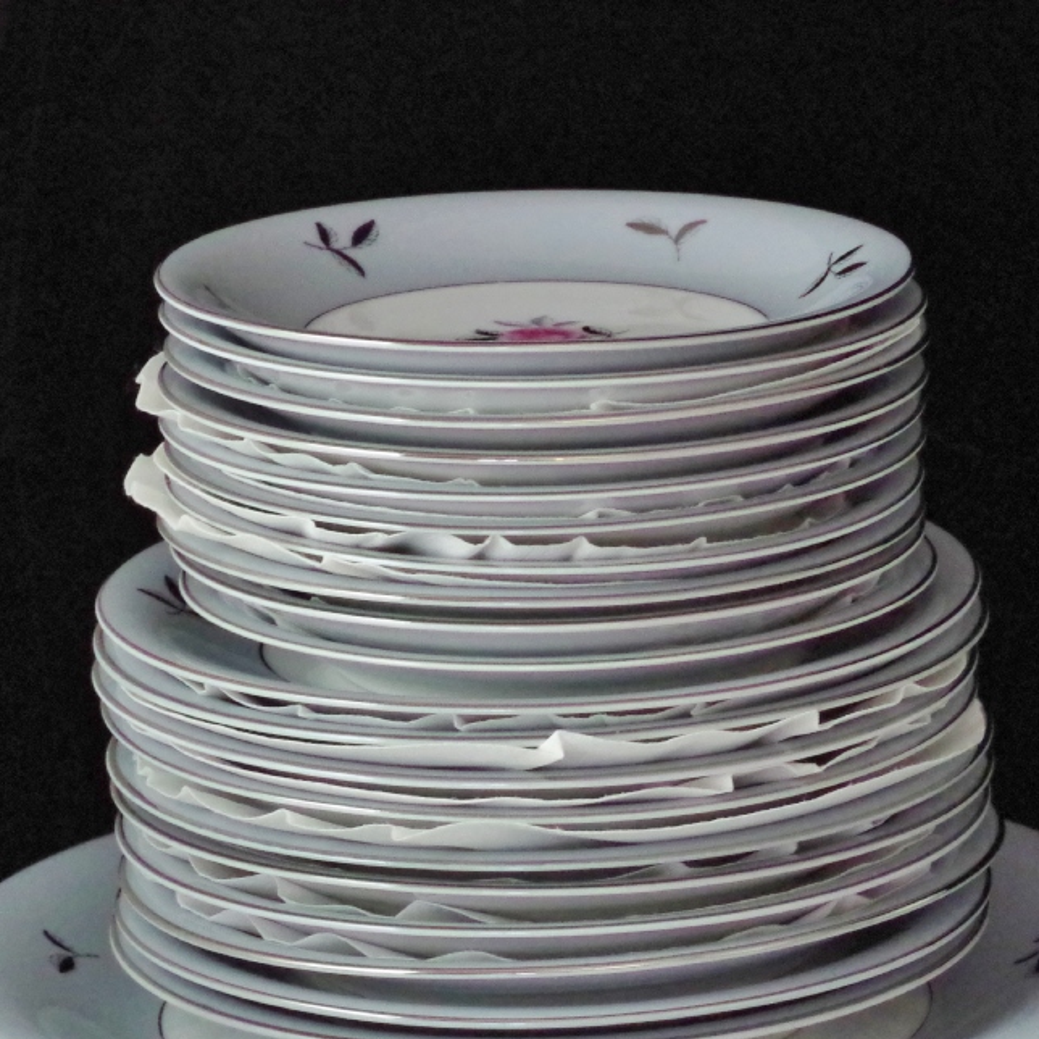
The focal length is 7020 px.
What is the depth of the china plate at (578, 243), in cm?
151.7
